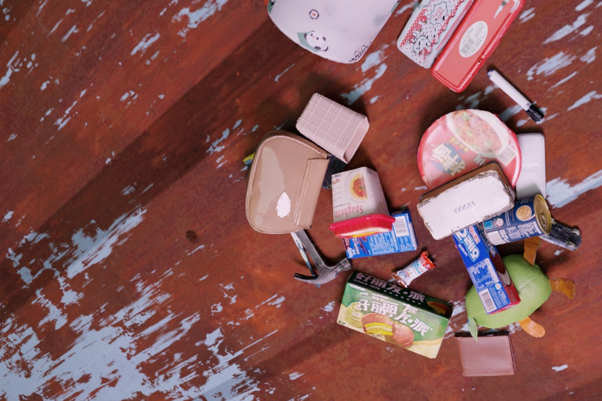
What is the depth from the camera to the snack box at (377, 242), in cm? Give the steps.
Edge pixels: (343, 243), (413, 227)
Physical size across the view: about 15.4 cm
Apparent size = sqrt((413 - 343)^2 + (243 - 227)^2) = 72 px
Focal length: about 590 px
Distance = focal length * physical size / apparent size = 590 * 15.4 / 72 = 126.2 cm
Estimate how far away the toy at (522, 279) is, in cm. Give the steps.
Edge pixels: (540, 239), (475, 340)
Physical size across the view: about 24.2 cm
Apparent size = sqrt((540 - 475)^2 + (340 - 239)^2) = 120 px
Distance = focal length * physical size / apparent size = 590 * 24.2 / 120 = 119.0 cm
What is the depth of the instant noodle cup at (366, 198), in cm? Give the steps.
Edge pixels: (362, 167), (362, 236)
Physical size across the view: about 13.8 cm
Apparent size = 236 - 167 = 69 px
Distance = focal length * physical size / apparent size = 590 * 13.8 / 69 = 118.0 cm
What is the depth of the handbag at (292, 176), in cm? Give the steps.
Edge pixels: (295, 134), (267, 234)
Physical size across the view: about 20.8 cm
Apparent size = sqrt((295 - 267)^2 + (234 - 134)^2) = 104 px
Distance = focal length * physical size / apparent size = 590 * 20.8 / 104 = 118.0 cm
